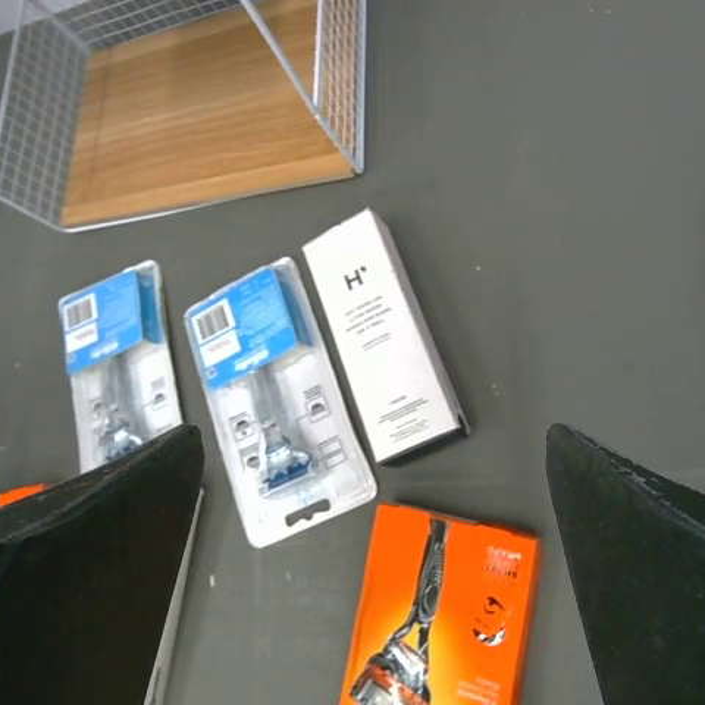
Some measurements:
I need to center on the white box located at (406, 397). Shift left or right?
Right.
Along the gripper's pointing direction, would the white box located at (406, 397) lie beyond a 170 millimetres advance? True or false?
False.
